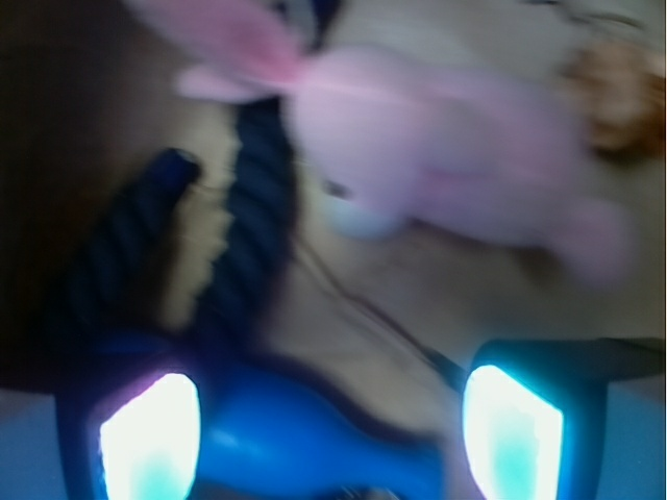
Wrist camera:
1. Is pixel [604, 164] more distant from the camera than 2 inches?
yep
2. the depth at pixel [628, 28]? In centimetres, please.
7.6 centimetres
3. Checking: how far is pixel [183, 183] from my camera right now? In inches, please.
3.9 inches
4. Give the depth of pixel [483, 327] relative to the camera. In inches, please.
3.9 inches
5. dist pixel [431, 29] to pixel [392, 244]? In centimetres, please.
5.8 centimetres
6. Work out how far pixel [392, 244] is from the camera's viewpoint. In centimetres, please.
10.0 centimetres
